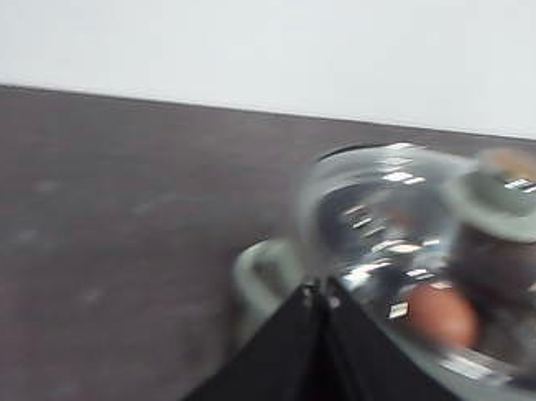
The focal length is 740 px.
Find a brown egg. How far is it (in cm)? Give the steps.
Position in the image: (441, 311)
Opposite edges: (411, 292), (478, 336)
Size in the image = √((478 - 411)² + (336 - 292)²) = 80 px
Actual size ≈ 5.3 cm
Distance from the camera = focal length · actual size / size in the image = 740 · 5.3 / 80 = 49.0 cm
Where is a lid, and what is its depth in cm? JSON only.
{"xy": [462, 250], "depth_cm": 46.2}
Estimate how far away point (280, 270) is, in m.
0.42
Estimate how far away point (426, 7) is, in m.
0.91
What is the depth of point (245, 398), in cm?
8.9
